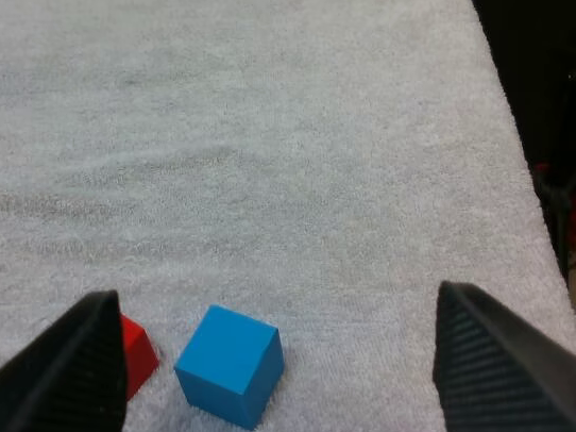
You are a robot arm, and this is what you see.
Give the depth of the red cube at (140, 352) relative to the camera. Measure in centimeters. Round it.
33 cm

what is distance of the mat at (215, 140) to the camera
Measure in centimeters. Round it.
47 cm

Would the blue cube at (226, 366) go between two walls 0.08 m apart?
Yes

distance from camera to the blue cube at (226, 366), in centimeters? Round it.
31 cm

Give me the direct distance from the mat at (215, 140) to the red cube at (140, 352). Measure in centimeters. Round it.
19 cm

